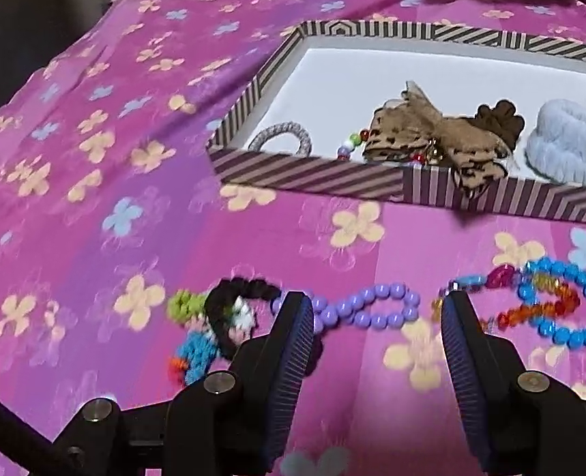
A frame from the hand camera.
In camera coordinates, the spot at (552, 276) has a depth of 21 centimeters.
Ranking the spot at (122, 421) and the spot at (237, 164) by depth, the farther comes out as the spot at (237, 164).
The z-distance from the camera to the spot at (492, 91) is 34 centimeters.
From where the picture was taken, the spot at (222, 333) is about 23 centimeters away.
The distance between the lens and the spot at (59, 256) is 31 centimeters.
The depth at the spot at (415, 127) is 29 centimeters.
A straight line from the spot at (59, 256) to the spot at (222, 333) would be 18 centimeters long.
